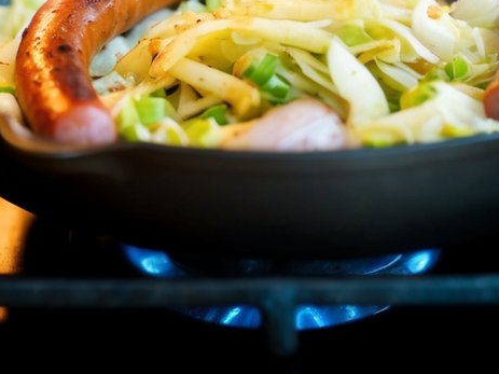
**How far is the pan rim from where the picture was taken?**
68.2 centimeters

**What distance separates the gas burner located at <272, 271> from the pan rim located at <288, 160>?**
11.3 centimeters

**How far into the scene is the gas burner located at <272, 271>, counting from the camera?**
78.3 centimeters

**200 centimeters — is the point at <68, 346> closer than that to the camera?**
Yep

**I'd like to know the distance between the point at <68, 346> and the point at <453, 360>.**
12.6 centimeters

